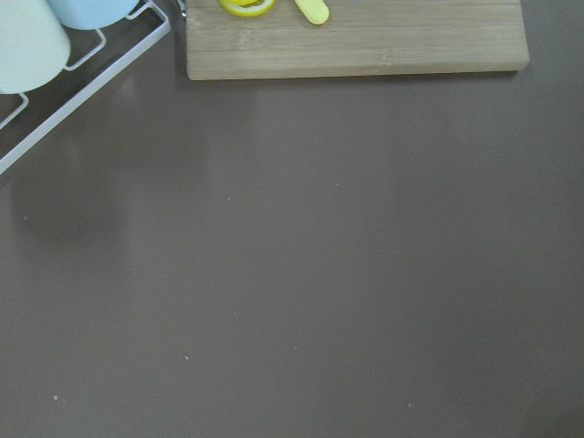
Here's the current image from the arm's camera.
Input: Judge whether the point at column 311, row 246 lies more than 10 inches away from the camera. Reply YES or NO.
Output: YES
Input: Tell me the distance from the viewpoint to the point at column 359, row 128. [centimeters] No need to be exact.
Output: The depth is 40 centimeters.
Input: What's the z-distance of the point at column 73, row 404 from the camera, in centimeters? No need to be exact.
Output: That's 35 centimeters.
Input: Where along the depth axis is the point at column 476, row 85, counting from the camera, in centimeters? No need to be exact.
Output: 42 centimeters, roughly.
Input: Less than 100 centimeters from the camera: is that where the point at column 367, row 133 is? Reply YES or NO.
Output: YES
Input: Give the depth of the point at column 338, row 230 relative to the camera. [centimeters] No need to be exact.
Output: It's about 39 centimeters away.
